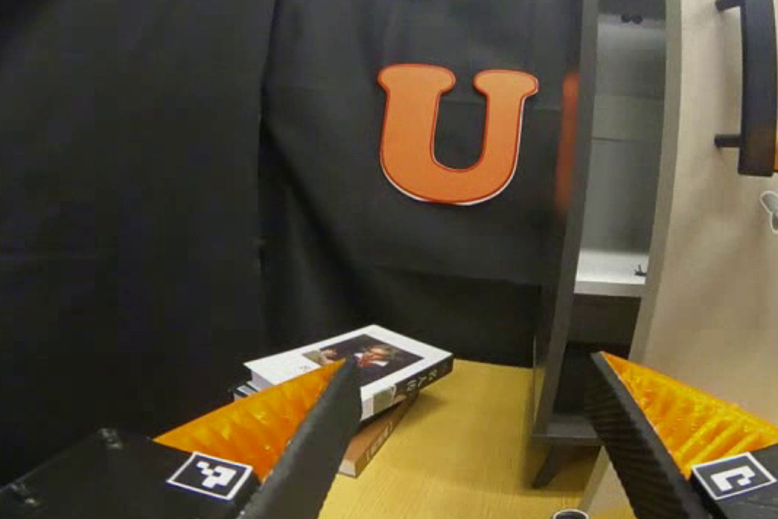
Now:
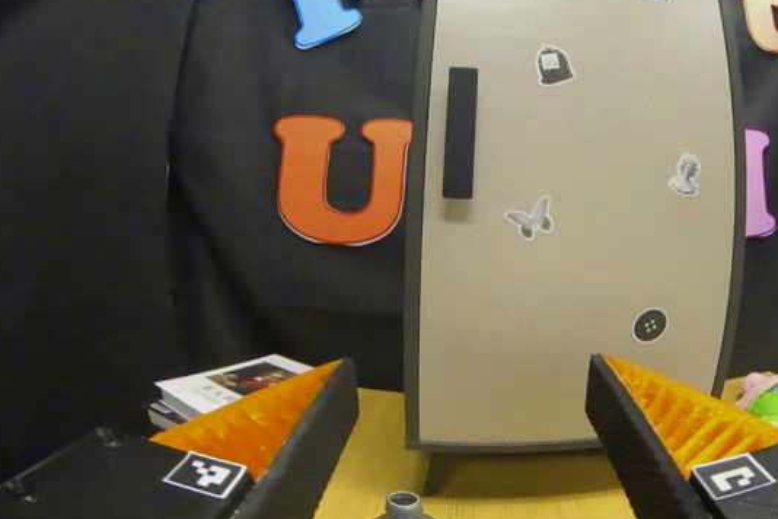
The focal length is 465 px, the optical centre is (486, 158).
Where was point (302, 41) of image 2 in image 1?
out of view
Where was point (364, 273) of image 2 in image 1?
[474, 235]
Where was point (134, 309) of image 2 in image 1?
[216, 272]
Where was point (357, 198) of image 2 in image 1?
[468, 154]
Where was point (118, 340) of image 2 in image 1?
[199, 309]
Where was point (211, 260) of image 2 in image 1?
[304, 219]
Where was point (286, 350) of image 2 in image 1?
[387, 321]
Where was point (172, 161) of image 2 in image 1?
[264, 113]
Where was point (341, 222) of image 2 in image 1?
[450, 179]
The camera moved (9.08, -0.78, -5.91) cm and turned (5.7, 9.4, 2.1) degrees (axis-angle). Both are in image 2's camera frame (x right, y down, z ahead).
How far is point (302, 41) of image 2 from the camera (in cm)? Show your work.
In image 1: out of view, so can't triangulate
Estimated depth ≈ 96.0 cm
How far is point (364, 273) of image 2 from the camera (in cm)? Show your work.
In image 1: (474, 235)
Lens distortion: too large to triangulate
Estimated depth ≈ 86.6 cm
